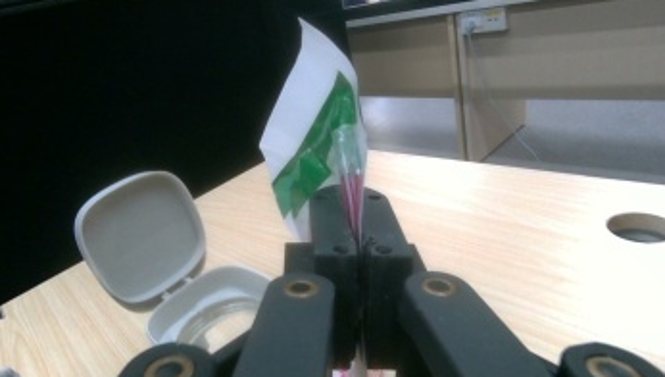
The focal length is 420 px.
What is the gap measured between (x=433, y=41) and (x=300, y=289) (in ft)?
5.956

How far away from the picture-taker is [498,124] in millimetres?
1956

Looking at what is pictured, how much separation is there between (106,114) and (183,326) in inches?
31.77

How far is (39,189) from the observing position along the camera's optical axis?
83.0 centimetres

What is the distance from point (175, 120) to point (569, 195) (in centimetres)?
87.2

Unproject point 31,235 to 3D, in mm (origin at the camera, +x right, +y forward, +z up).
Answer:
(-632, 832, -99)

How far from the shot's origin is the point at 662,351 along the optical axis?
0.280 meters

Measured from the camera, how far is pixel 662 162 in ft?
5.277

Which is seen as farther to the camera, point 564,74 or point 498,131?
point 498,131

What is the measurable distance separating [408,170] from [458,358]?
0.542m

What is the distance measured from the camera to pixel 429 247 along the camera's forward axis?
0.424 meters

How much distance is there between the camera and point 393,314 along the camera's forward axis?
0.260ft

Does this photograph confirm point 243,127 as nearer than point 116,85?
No

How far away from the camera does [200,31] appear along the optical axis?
3.394ft

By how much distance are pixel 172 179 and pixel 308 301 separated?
22.6 cm

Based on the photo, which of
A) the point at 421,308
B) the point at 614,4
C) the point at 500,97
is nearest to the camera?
the point at 421,308

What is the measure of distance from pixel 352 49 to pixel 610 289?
1.848m

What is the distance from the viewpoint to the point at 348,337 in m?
0.081

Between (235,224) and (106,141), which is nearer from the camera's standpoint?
(235,224)

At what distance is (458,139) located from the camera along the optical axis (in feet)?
6.028

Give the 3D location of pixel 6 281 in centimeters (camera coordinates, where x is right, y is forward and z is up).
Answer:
(-66.9, 80.9, -19.2)

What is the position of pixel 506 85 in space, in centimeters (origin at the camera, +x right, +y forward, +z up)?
(66.3, 164.6, 39.4)

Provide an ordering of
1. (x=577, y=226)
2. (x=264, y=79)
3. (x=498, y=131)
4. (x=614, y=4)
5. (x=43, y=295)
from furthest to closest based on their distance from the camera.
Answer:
(x=498, y=131), (x=614, y=4), (x=264, y=79), (x=43, y=295), (x=577, y=226)
